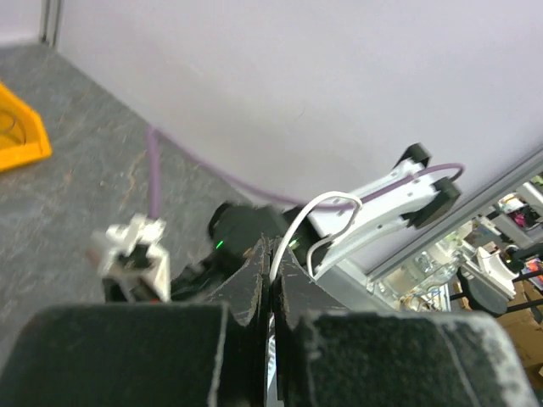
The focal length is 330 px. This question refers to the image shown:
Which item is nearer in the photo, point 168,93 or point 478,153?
point 478,153

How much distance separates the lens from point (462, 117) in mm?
624

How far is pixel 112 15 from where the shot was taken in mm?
744

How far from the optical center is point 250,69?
707 mm

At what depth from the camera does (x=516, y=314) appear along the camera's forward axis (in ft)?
7.455

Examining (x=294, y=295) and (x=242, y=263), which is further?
(x=242, y=263)

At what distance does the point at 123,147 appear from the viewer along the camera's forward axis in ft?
2.331

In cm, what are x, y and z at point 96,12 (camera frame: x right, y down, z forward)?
(-41.2, -43.9, 75.2)

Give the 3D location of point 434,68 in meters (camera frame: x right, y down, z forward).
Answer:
(0.286, -0.246, 0.597)

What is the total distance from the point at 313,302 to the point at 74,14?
38.00 inches

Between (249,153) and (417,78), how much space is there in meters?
0.397

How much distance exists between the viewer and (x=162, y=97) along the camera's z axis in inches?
31.81

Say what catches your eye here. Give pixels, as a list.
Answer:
- white cable (292, 227)

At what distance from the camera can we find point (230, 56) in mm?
707

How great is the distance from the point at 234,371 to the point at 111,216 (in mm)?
618

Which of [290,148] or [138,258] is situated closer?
[138,258]

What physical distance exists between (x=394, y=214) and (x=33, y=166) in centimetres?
59.7

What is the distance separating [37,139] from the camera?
1.803ft
